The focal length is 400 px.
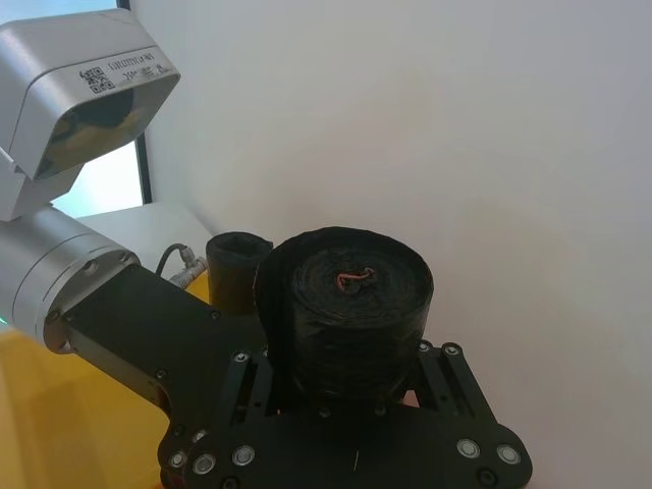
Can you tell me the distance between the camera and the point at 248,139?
1.484 ft

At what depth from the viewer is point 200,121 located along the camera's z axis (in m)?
0.55

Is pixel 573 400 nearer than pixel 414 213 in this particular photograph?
Yes

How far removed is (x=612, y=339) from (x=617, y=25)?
14.5cm

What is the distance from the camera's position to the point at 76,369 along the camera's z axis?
1.166 ft

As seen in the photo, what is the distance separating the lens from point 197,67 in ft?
1.71

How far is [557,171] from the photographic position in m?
0.20

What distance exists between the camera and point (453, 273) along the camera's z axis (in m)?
0.27

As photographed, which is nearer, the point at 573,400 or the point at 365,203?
the point at 573,400

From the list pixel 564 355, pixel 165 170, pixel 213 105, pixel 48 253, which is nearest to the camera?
pixel 48 253

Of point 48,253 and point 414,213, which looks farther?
point 414,213

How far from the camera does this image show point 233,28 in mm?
428

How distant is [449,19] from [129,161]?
0.75 m

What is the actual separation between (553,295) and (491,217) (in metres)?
0.05

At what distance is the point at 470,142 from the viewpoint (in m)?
0.23

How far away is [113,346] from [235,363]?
0.06 meters

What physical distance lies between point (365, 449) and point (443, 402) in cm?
3.9

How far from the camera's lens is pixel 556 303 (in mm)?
215

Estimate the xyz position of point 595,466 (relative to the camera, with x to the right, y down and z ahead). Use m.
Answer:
(0.147, 0.122, 0.217)

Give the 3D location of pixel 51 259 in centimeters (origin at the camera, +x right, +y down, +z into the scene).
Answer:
(-12.3, 0.7, 17.7)

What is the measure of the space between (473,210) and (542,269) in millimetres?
52

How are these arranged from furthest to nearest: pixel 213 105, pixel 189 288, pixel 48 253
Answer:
pixel 213 105 → pixel 189 288 → pixel 48 253

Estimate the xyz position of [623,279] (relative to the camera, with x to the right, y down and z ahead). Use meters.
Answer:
(0.139, 0.016, 0.186)
